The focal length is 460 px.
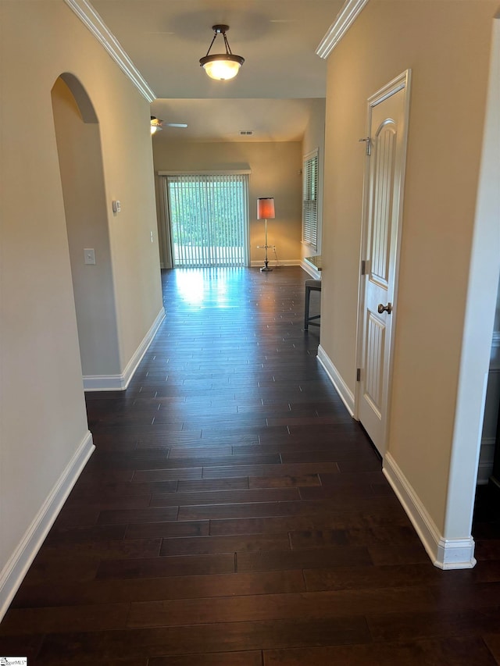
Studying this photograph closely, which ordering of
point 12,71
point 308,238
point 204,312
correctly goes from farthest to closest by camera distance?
1. point 308,238
2. point 204,312
3. point 12,71

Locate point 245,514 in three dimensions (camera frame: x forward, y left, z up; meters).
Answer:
(2.31, 0.02, -0.91)

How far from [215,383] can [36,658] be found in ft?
8.29

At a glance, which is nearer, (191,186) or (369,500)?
(369,500)

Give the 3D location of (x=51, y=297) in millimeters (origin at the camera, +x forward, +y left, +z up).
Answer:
(2377, 1026, 181)

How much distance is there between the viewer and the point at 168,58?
399 cm

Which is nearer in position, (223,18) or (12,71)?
(12,71)

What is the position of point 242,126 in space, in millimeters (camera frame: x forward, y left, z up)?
(9531, 154, 4285)

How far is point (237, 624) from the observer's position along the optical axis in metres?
1.71

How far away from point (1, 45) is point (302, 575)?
2.53 m

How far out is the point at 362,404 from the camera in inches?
122

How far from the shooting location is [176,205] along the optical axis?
1059cm

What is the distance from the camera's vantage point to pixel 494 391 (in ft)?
7.68

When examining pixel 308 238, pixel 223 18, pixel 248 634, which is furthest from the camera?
pixel 308 238

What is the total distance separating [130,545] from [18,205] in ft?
5.28

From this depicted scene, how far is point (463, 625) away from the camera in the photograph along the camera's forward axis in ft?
5.54

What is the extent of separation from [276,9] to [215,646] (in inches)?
138

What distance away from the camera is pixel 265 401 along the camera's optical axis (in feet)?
11.9

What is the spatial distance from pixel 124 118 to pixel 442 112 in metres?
3.25

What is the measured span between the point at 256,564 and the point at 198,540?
310 millimetres

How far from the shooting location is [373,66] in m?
2.68

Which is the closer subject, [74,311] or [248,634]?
[248,634]

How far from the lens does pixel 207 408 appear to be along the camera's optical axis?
11.5 feet
